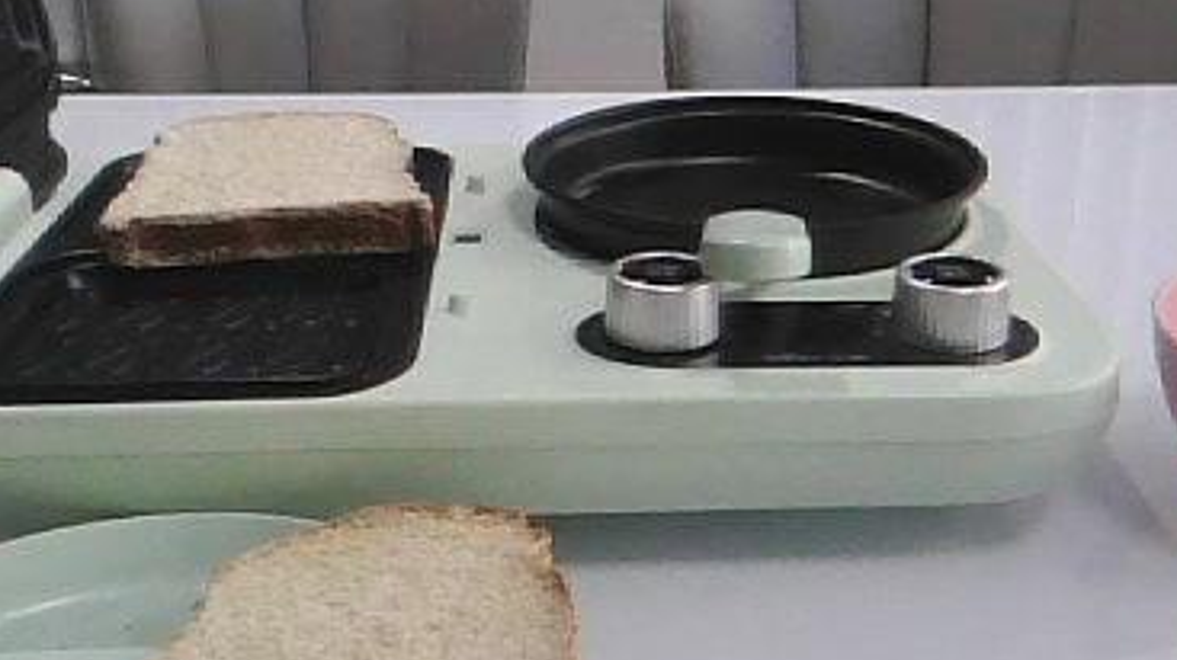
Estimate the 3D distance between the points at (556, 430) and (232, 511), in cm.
9.2
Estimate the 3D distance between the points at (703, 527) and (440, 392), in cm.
9.9
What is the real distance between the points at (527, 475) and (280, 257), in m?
0.14
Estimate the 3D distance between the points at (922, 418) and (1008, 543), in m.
0.07
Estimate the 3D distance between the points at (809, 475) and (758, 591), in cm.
4.0
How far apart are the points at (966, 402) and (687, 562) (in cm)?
9.6
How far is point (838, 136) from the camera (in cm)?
62.6
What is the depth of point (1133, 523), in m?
0.49
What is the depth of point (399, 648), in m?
0.36
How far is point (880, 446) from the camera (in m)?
0.43
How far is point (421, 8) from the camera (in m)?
1.79
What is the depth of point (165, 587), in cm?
43.3
